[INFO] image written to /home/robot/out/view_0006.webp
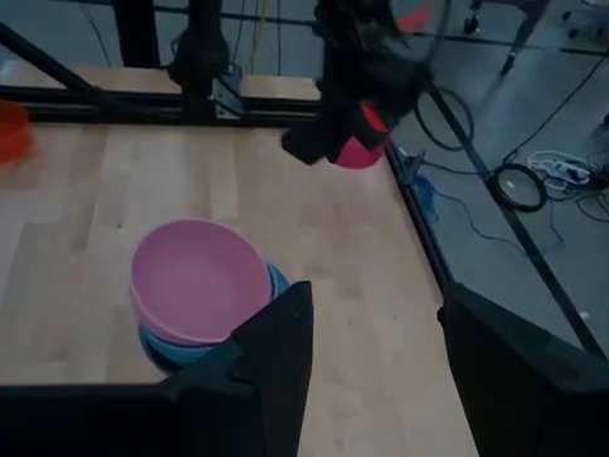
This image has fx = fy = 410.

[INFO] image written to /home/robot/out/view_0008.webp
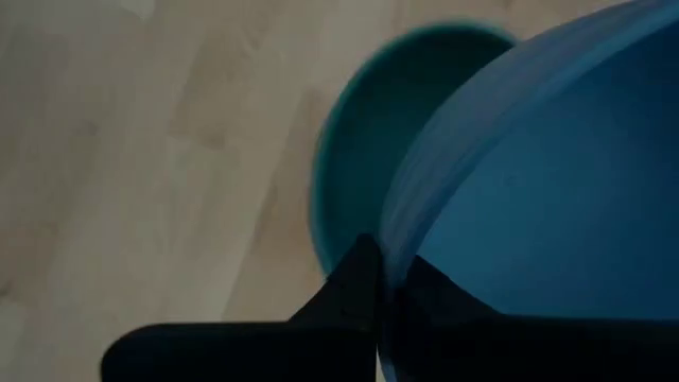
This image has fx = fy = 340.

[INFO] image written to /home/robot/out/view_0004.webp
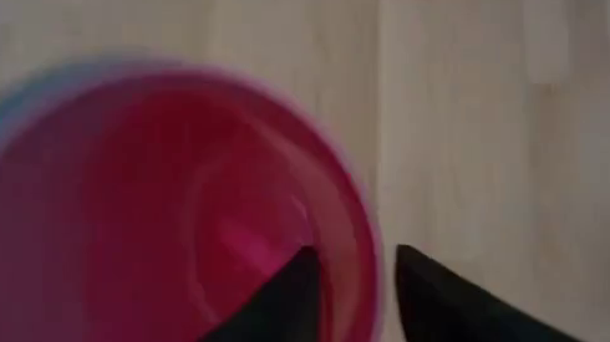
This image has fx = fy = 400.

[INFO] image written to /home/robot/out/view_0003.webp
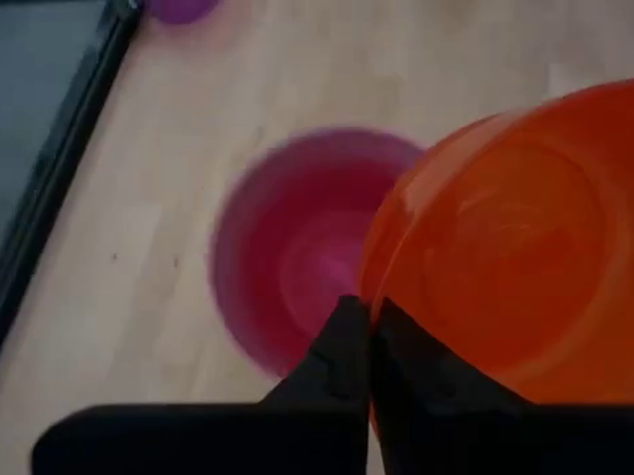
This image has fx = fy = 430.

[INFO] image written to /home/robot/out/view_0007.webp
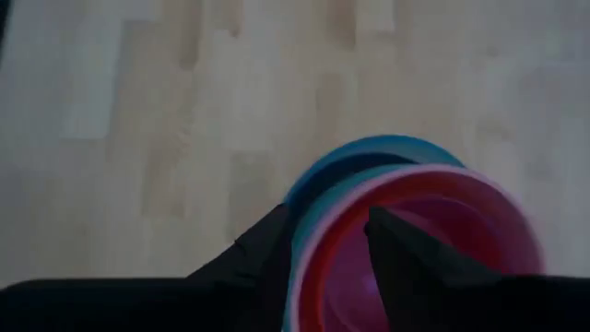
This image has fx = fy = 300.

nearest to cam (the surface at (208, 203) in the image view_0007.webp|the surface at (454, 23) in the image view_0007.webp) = surface at (208, 203) in the image view_0007.webp
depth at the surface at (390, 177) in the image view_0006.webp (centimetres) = 80.4
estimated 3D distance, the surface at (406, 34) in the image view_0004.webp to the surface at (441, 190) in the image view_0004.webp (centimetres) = 12.3
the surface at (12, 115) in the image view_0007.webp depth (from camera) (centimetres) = 30.7
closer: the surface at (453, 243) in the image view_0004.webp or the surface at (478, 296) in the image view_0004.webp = surface at (478, 296) in the image view_0004.webp
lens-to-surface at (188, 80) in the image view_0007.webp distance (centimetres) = 32.2
